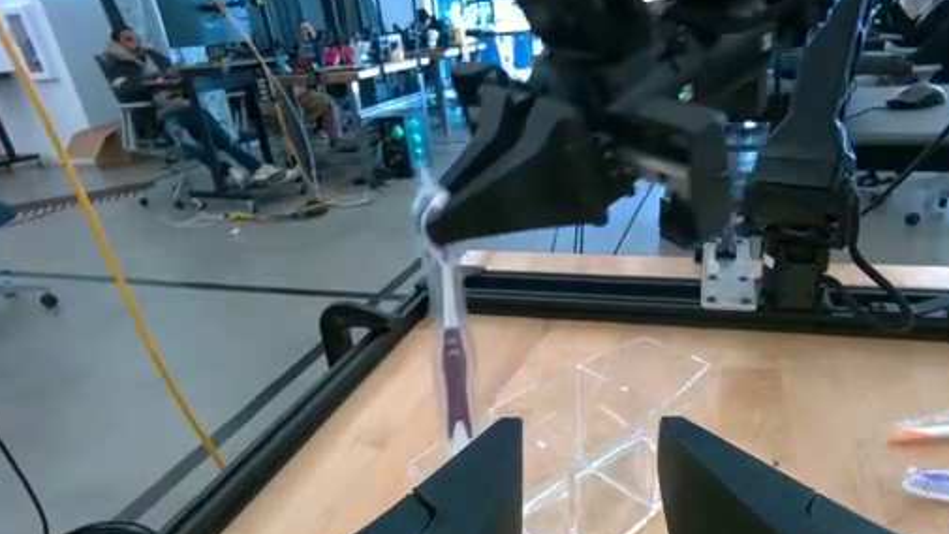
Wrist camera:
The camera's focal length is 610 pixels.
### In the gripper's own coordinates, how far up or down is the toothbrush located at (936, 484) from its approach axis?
You'd move 15.2 cm down.

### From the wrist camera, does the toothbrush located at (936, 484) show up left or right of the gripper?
Confirmed: right.

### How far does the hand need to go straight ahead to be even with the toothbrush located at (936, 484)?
21.0 cm from the fingertips.

